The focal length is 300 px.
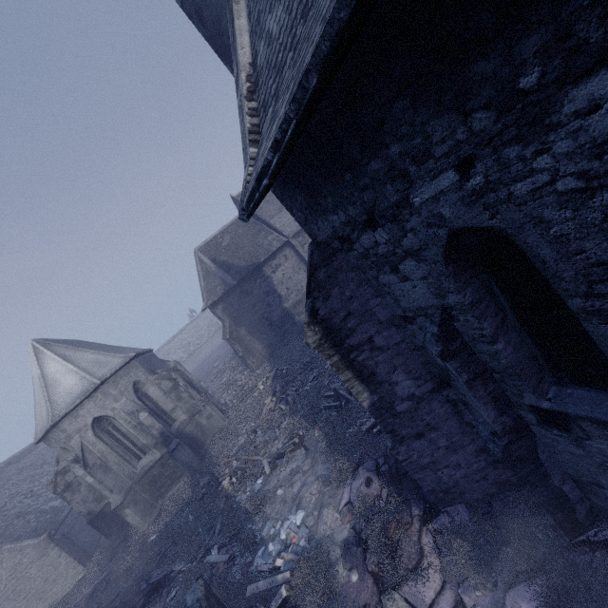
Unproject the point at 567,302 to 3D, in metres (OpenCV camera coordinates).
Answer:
(2.28, -0.01, 2.63)

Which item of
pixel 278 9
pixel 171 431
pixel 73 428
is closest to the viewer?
pixel 278 9

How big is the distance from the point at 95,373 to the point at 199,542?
434 inches

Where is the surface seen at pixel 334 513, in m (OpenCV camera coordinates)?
(0.86, 5.84, 8.47)

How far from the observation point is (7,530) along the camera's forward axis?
61.6ft

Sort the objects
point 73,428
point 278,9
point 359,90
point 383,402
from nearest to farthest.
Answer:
point 359,90, point 278,9, point 383,402, point 73,428

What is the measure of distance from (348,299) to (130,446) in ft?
60.3

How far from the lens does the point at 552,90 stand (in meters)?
1.79

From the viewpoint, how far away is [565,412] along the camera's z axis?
3.58 m

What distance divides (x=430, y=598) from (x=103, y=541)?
23.9 metres

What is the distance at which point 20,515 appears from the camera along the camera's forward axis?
2036 cm

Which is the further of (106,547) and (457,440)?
(106,547)

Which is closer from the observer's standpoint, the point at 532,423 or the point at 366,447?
the point at 532,423

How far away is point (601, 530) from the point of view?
4.54 m

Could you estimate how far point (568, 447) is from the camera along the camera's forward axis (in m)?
4.00

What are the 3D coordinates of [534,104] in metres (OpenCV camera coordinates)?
(1.43, -1.24, 1.89)

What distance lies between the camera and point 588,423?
135 inches

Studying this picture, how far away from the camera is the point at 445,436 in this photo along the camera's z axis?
18.1ft

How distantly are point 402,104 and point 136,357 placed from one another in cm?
2169

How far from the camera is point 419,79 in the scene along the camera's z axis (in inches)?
88.4

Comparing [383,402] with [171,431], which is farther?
[171,431]

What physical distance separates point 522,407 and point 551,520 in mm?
2609

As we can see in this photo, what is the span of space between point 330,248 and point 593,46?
10.7 ft
